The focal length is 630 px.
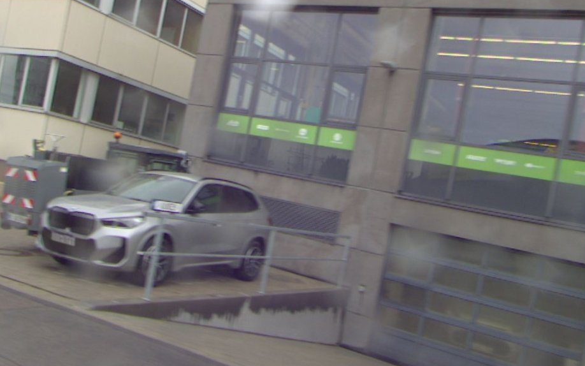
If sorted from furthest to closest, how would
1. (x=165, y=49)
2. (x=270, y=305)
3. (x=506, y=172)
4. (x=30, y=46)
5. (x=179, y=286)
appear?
1. (x=165, y=49)
2. (x=30, y=46)
3. (x=506, y=172)
4. (x=270, y=305)
5. (x=179, y=286)

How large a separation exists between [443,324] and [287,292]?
10.9 ft

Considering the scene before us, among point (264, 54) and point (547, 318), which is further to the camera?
point (264, 54)

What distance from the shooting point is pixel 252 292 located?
9592 millimetres

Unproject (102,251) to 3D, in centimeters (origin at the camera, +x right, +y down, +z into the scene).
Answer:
(-247, 85, 803)

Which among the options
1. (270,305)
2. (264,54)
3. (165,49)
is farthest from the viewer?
(165,49)

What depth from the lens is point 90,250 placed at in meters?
8.17

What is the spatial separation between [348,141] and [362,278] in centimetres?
275

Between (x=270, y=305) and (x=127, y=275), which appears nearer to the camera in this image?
(x=127, y=275)

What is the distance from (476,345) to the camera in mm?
12484

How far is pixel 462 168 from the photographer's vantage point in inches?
473

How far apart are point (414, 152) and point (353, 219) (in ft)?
5.69

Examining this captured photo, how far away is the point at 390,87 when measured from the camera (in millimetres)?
12606

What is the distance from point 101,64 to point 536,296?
1385 centimetres

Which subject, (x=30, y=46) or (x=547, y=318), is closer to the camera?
(x=547, y=318)

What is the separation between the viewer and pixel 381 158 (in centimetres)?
1255

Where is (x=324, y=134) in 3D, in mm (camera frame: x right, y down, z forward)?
(678, -998, 13450)

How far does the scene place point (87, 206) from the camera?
27.4 ft

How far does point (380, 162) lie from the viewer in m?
12.5

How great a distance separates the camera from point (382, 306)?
487 inches

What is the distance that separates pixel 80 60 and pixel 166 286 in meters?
11.4

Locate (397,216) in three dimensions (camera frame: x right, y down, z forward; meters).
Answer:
(2.03, 0.63, 12.26)

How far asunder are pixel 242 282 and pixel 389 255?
3229 millimetres
